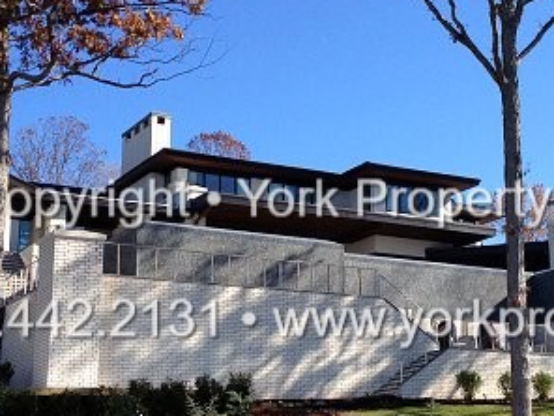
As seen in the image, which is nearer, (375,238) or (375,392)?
(375,392)

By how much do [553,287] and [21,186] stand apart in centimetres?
1746

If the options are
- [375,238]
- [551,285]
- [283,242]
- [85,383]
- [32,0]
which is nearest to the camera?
[32,0]

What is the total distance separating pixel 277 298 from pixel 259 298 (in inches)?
19.2

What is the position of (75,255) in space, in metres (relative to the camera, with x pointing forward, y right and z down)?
(20.22, -4.31, 1.05)

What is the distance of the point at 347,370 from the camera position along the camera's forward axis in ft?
72.3

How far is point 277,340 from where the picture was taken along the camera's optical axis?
21.6 meters

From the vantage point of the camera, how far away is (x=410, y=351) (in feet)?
75.0

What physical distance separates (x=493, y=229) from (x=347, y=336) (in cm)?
2124

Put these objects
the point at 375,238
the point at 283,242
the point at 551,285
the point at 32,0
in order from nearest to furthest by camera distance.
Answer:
1. the point at 32,0
2. the point at 283,242
3. the point at 551,285
4. the point at 375,238

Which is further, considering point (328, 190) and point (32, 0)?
point (328, 190)

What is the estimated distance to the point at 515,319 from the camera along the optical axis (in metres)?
16.2

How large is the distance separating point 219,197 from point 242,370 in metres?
13.9

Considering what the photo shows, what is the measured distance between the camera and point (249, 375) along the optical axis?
67.0 ft

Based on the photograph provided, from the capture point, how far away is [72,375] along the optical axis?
19.6m

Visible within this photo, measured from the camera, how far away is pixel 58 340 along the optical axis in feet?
64.3

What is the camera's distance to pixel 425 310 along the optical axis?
25237mm

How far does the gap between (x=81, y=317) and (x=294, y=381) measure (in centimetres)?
511

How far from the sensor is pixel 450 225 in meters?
39.8

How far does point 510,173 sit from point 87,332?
9.48m

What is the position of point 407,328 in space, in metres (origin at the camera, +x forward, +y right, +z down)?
(23.02, 3.30, 3.06)

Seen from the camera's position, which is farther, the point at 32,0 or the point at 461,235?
the point at 461,235

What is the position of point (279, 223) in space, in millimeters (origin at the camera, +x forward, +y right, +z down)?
(36193, 133, 641)
